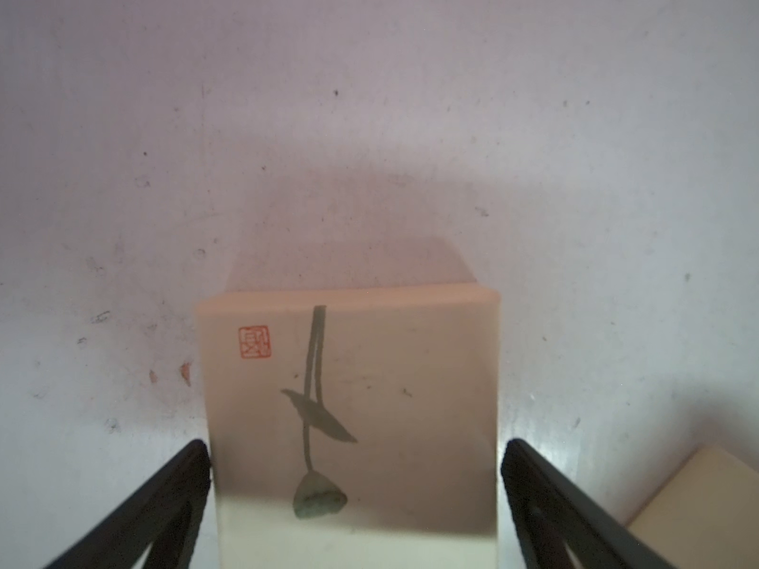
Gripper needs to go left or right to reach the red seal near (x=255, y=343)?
Looks like left.
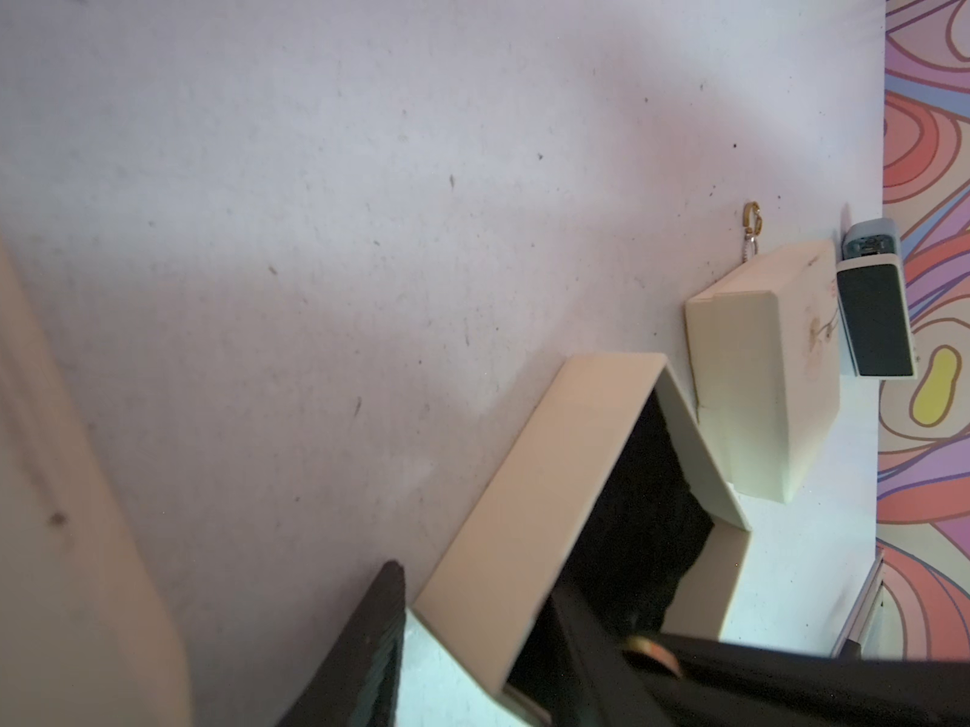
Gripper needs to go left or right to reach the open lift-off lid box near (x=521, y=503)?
Looks like right.
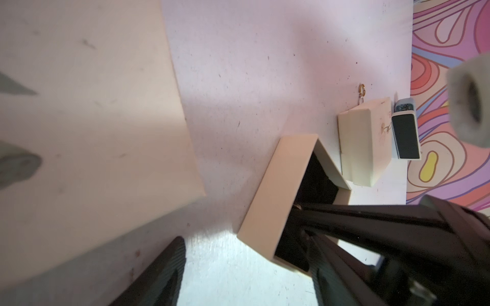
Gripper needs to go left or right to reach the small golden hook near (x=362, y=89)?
Looks like right.
